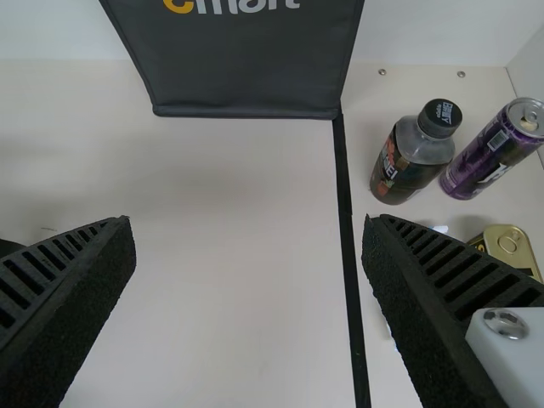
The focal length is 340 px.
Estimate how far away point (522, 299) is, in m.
0.071
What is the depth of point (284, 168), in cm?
50.7
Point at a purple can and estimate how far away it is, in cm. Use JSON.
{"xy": [514, 133], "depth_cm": 36.4}
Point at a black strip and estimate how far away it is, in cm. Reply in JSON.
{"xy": [341, 155], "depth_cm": 52.0}
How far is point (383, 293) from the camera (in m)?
0.095
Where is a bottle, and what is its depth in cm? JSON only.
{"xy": [418, 149], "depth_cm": 37.1}
